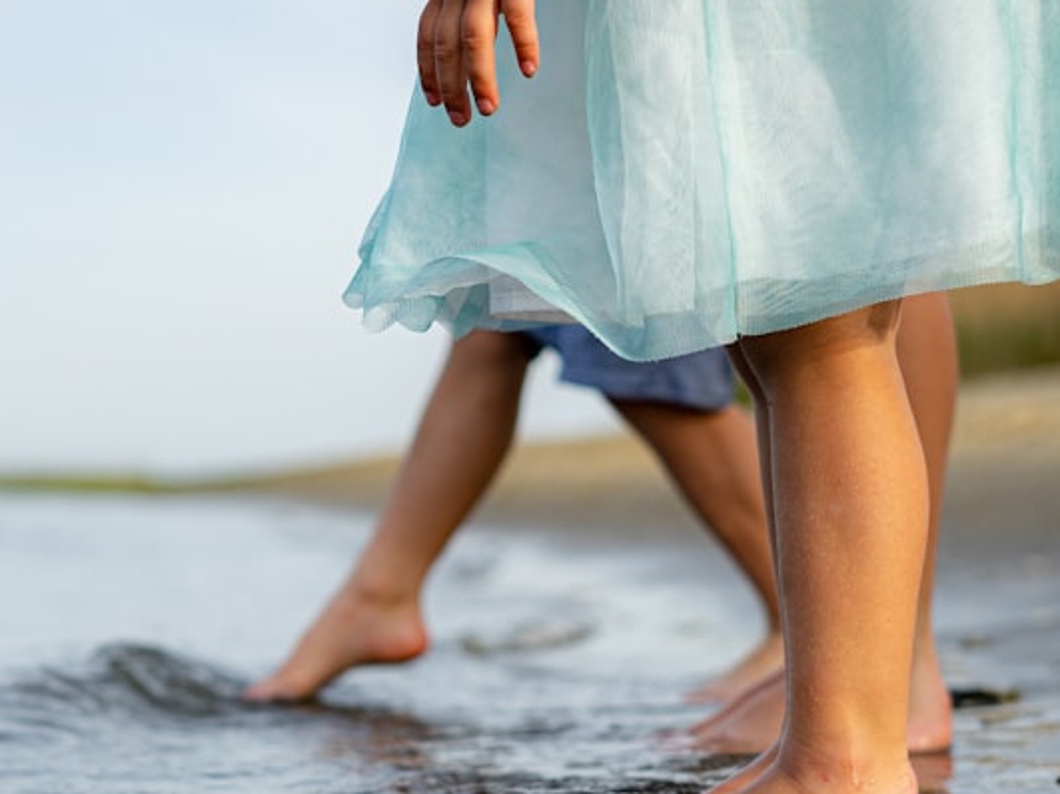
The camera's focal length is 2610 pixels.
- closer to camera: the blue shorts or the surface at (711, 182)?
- The surface at (711, 182).
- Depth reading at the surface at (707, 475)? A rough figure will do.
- 1.8 metres.
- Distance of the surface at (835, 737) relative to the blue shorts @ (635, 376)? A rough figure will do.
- 0.6 metres.
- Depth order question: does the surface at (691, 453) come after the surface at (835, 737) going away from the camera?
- Yes.
